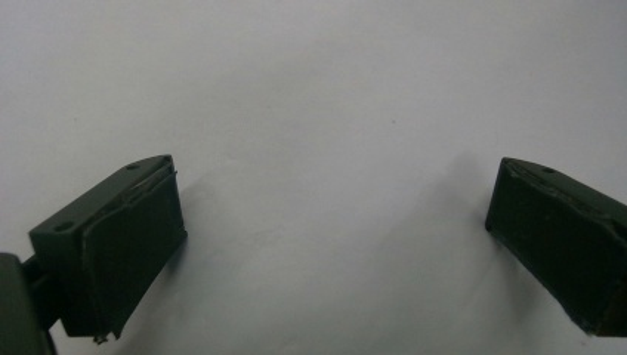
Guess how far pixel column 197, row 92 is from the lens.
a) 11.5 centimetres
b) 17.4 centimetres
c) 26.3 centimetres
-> a
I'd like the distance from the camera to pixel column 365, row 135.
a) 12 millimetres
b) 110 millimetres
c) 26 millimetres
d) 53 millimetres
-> b
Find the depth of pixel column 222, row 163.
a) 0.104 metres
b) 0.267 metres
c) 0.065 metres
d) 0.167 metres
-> a
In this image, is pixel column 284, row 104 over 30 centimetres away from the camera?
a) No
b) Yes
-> a
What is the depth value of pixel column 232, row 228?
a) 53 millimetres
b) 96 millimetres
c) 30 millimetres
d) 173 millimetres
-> b
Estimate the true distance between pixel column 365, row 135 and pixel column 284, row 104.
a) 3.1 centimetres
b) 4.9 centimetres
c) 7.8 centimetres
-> a
